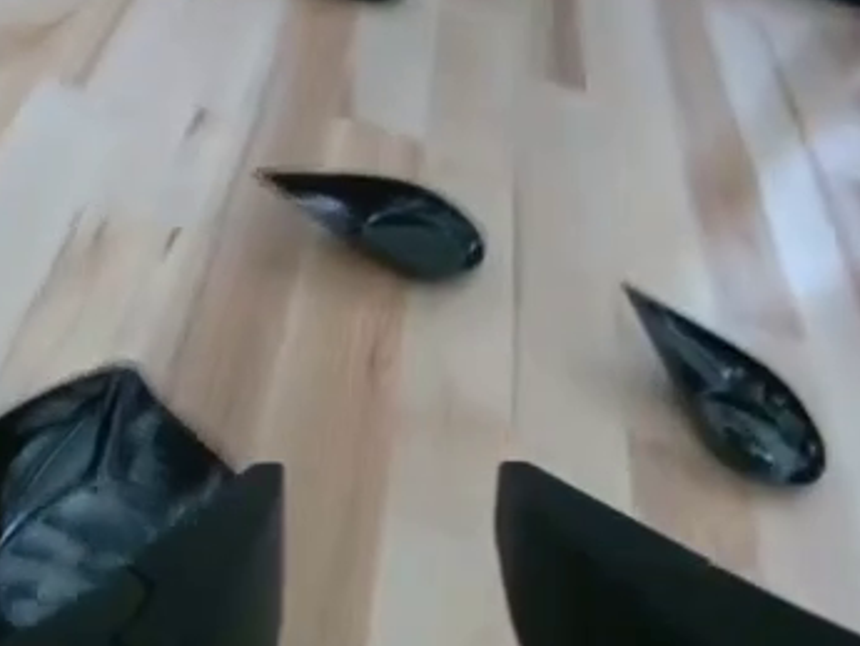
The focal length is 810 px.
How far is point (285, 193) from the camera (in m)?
0.325
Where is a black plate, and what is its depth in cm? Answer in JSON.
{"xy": [756, 430], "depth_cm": 30.2}
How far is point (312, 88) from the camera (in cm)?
39.4
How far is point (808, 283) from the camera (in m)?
0.378
